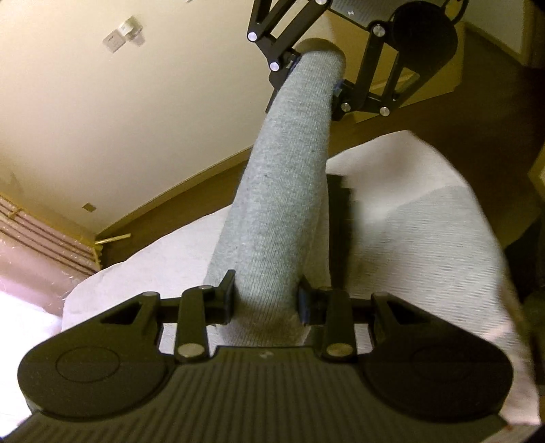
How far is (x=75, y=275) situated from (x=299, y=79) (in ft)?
7.056

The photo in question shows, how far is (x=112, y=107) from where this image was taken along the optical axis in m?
1.029

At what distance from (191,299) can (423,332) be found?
0.274ft

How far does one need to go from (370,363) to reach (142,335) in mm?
65

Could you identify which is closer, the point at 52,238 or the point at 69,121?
the point at 69,121

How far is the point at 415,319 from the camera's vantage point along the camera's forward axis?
7.4 centimetres

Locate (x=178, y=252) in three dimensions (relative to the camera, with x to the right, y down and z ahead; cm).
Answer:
(-23.6, 8.6, 64.9)

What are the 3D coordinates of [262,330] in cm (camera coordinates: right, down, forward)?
(-0.2, 5.4, 11.7)

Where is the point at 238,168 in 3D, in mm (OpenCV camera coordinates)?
(-182, -329, 1568)

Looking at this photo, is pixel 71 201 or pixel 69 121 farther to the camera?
pixel 71 201

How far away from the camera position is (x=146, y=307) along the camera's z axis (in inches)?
3.23

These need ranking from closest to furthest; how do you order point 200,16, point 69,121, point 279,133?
point 279,133 → point 200,16 → point 69,121

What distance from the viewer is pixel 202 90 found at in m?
1.107

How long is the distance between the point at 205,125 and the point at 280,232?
1.326 meters

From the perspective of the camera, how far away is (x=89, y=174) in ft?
4.357

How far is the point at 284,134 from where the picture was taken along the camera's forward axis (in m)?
0.137

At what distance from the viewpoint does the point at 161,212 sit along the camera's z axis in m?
1.727

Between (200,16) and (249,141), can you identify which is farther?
(249,141)

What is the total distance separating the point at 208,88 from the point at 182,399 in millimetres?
1297

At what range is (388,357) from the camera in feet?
0.181

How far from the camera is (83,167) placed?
1268 mm

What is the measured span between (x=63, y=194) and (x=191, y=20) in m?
1.444

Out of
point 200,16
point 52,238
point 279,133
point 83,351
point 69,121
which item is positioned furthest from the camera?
point 52,238
